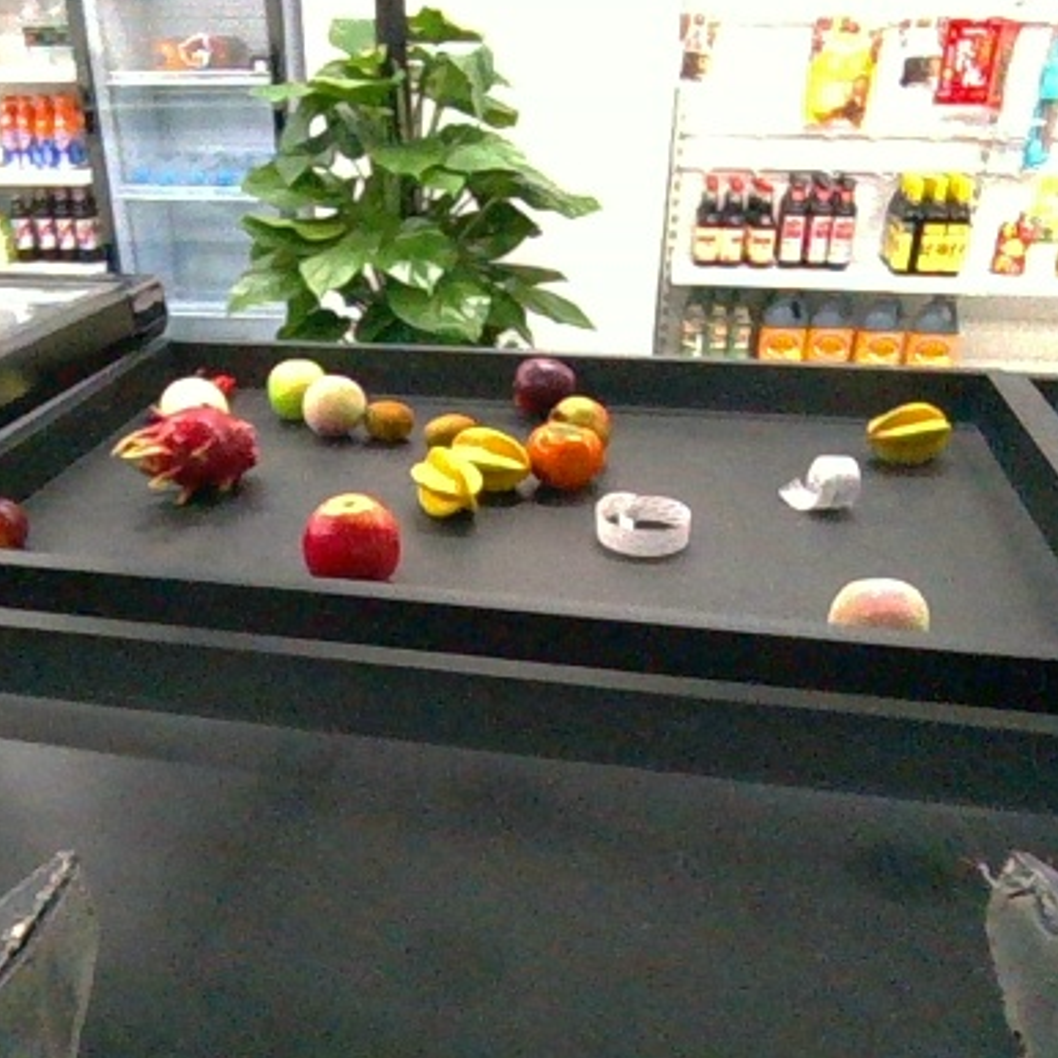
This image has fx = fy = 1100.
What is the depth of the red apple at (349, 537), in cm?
106.6
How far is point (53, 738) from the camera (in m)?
0.863
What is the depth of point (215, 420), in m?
1.268
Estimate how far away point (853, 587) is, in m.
0.971
